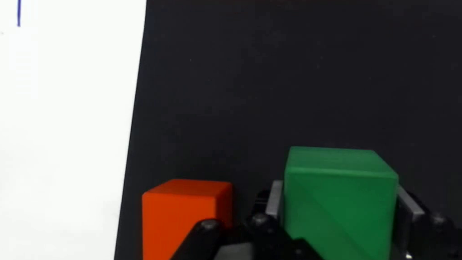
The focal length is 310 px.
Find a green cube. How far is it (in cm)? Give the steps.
Location: (340, 215)
Edges: (282, 202), (395, 212)
Span in pixels = √((395 − 282)² + (212 − 202)²) = 113 px
True span ≈ 5.2 cm
Depth = focal length × true span ÷ span in pixels = 310 × 5.2 ÷ 113 = 14.3 cm
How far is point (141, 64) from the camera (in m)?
0.241
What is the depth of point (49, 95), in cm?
25.3
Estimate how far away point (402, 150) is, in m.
0.230
